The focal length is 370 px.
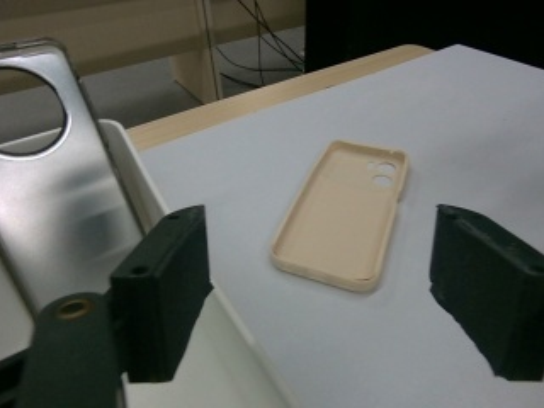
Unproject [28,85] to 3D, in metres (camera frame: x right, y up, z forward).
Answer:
(-0.911, 0.443, 1.424)

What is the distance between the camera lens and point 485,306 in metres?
0.078

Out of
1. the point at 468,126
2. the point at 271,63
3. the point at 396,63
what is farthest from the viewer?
the point at 271,63

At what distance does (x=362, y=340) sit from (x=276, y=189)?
0.159 meters

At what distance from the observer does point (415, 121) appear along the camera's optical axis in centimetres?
41.9

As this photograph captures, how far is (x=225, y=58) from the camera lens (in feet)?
7.291

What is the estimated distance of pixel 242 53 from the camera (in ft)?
7.242

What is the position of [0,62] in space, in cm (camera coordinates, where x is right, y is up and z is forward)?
(-15.9, 8.3, 22.4)

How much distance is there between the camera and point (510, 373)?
0.236ft

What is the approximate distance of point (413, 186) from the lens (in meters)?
0.333

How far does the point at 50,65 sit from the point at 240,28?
157.9cm

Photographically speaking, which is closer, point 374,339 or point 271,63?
point 374,339

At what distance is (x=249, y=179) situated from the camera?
35.2cm

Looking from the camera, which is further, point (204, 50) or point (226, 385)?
point (204, 50)

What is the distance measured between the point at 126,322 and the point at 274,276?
0.646ft

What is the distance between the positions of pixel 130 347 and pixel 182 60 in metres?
2.031

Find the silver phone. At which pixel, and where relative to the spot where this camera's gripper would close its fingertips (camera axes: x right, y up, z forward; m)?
(41, 194), offset (-0.157, 0.013, 0.121)

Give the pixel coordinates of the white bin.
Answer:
(136, 170)

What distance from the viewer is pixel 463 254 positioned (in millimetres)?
86
